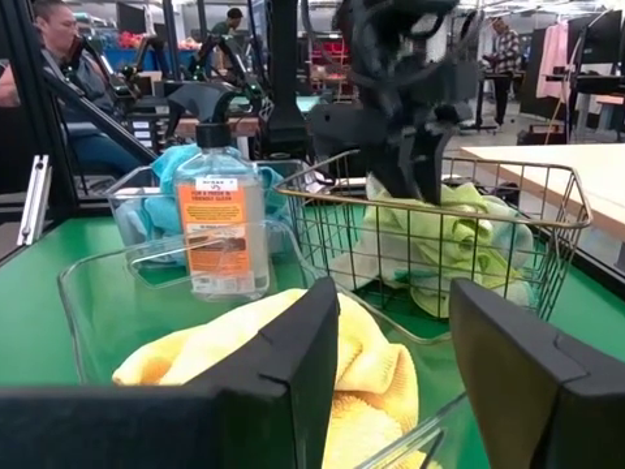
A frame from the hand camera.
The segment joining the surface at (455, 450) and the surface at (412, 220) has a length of 18.0 cm.
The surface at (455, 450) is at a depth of 26.5 cm.
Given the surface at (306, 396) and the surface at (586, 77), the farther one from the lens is the surface at (586, 77).
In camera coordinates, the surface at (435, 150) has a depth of 35.0 cm.
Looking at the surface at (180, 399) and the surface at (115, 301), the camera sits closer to the surface at (180, 399).
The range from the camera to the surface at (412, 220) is 36.0 cm.
